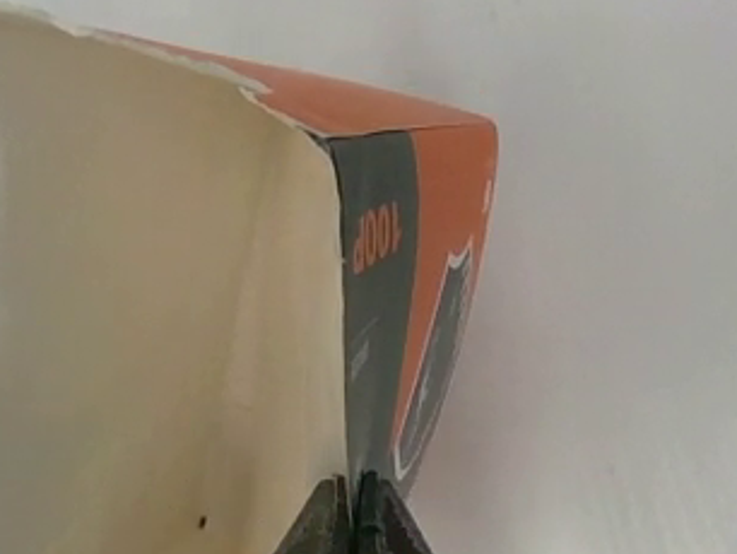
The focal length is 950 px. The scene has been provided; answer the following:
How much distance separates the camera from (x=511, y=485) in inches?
11.42

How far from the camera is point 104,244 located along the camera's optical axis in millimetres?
154

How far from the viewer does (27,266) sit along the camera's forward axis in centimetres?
14.5

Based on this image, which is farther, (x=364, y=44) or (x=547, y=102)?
(x=364, y=44)

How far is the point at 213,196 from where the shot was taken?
15.9 centimetres

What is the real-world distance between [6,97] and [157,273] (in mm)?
40

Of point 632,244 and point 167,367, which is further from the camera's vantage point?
point 632,244

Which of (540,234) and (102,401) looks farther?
(540,234)

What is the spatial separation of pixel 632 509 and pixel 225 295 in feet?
0.547

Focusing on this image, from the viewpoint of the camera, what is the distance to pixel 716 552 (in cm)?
26.9

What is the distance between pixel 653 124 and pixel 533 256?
2.12 inches

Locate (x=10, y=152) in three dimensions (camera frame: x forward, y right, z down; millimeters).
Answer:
(137, -51, -17)

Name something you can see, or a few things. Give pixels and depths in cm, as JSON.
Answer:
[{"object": "box", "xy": [131, 340], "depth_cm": 16.2}]

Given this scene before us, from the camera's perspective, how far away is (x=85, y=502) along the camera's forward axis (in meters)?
0.159

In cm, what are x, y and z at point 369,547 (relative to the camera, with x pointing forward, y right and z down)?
(10.8, 0.0, 3.2)

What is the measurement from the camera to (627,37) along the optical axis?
11.72 inches

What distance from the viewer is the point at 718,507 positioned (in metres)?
0.270
